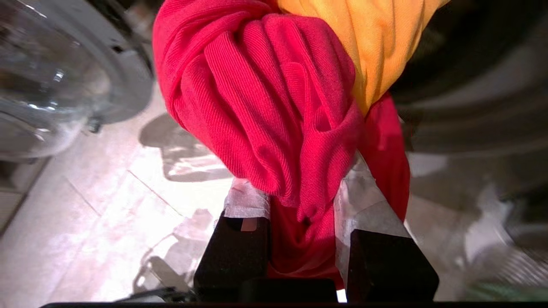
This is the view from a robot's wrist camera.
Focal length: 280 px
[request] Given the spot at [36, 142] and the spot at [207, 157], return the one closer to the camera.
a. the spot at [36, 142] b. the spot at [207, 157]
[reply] a
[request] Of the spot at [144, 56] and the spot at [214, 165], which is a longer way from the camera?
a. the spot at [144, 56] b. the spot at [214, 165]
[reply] b
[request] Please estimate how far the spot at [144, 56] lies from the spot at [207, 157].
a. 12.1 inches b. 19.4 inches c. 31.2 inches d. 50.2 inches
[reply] b
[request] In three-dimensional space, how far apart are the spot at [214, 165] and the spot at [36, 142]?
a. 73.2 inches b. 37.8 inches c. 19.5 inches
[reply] c
